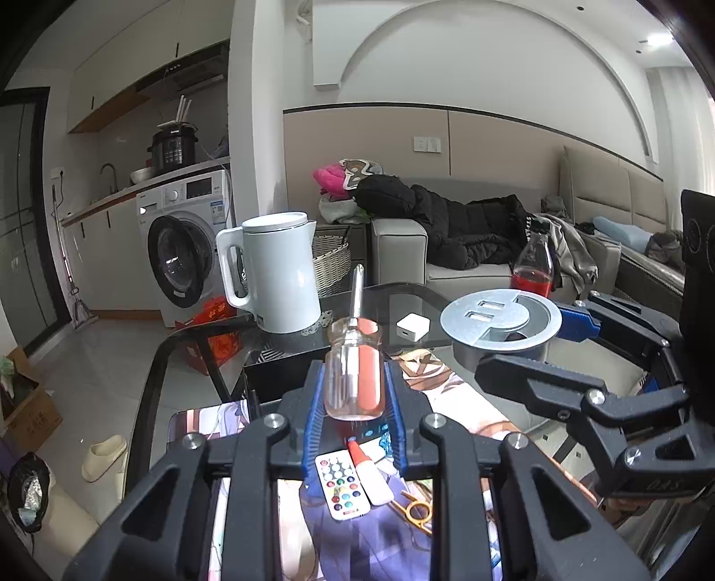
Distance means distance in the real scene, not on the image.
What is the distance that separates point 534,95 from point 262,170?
195.6 cm

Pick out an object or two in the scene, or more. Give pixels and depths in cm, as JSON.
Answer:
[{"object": "screwdriver", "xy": [355, 371], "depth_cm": 10.6}]

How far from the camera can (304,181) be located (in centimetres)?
160.3

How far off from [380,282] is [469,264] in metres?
0.386

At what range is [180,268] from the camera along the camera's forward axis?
121.6 cm

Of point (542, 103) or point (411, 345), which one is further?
point (542, 103)

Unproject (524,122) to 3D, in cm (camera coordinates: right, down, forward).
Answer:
(118.4, -122.5, 136.4)

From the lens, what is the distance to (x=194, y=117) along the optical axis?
139.5 centimetres

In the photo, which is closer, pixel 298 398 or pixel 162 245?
pixel 298 398

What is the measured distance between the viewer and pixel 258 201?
1163 mm

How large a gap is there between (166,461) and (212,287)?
1383mm

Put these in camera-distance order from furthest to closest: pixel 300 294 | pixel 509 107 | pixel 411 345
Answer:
pixel 509 107 → pixel 300 294 → pixel 411 345

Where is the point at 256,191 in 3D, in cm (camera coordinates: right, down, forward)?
(-45.3, -48.5, 113.3)

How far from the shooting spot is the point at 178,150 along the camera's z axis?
1.104 m

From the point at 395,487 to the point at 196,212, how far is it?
4.367ft

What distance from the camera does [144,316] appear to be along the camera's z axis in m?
1.514

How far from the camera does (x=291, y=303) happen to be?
1.749 feet

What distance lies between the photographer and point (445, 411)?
334 mm
